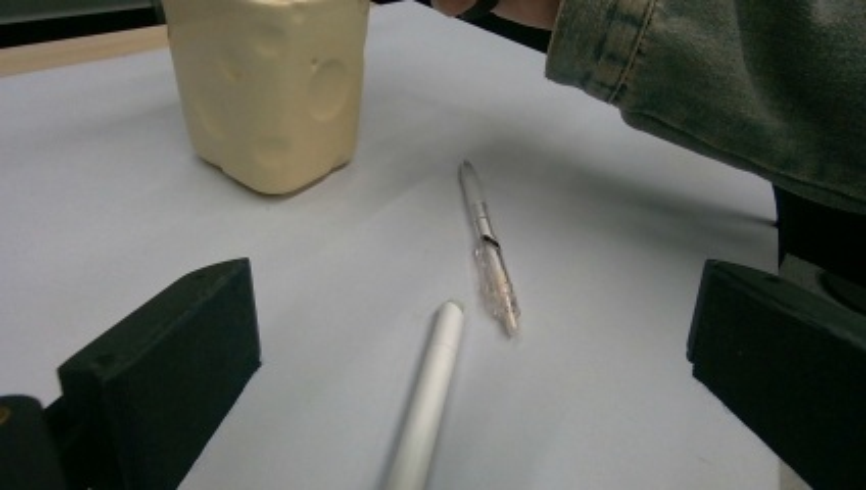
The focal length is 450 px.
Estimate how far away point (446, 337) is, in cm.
20.4
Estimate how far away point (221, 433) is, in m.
0.166
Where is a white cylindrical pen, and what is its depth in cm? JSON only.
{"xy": [419, 452], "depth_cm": 16.6}
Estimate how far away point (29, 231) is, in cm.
21.4
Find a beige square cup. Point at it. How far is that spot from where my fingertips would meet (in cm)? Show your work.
Where the fingertips would meet: pixel (470, 274), depth ≈ 11.4 cm
Beige square cup: pixel (266, 54), depth ≈ 20.1 cm
Ahead = object depth - fingertip depth = 20.1 - 11.4 = 8.7 cm
Right of the fingertips ≈ -8.6 cm
Down from the fingertips ≈ -9.5 cm
Distance = sqrt(ahead^2 + right^2 + down^2) = sqrt(8.7^2 + (-8.6)^2 + (-9.5)^2) = 15.5 cm
